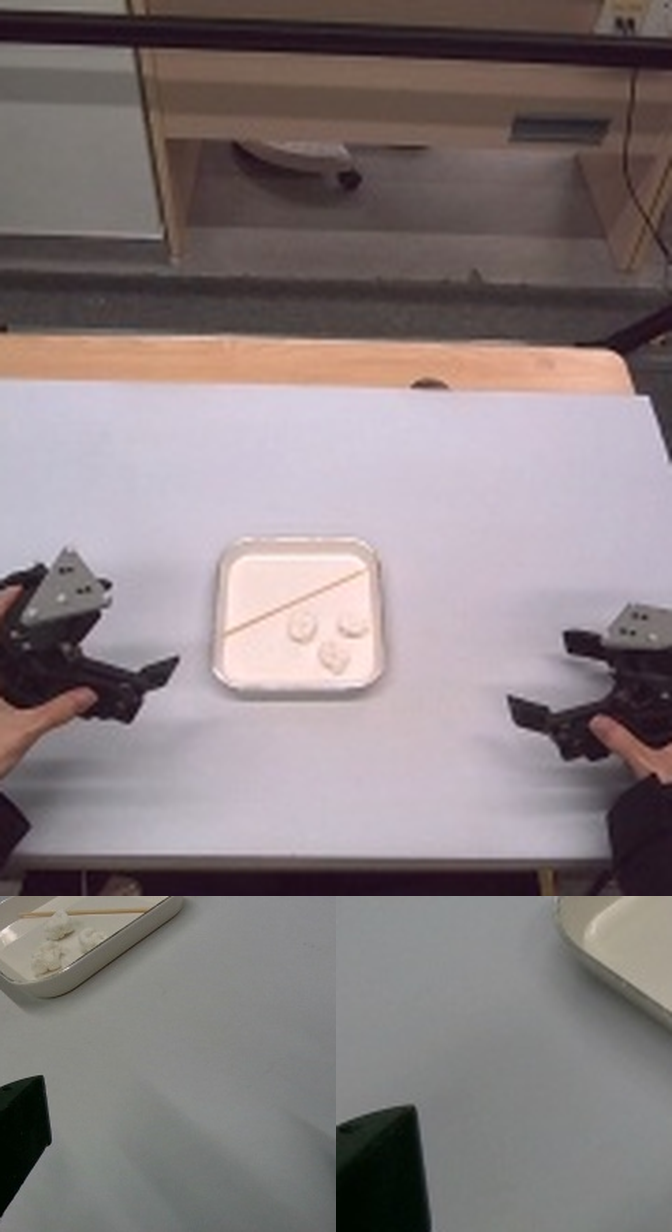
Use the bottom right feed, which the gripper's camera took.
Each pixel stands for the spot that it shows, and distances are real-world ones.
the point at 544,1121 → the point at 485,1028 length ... 1.7 inches
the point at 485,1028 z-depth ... 8.3 inches
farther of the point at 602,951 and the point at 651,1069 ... the point at 602,951
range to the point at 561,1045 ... 7.9 inches
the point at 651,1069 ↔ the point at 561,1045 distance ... 1.2 inches
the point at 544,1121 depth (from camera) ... 7.2 inches
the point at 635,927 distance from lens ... 8.7 inches
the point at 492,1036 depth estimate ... 8.2 inches
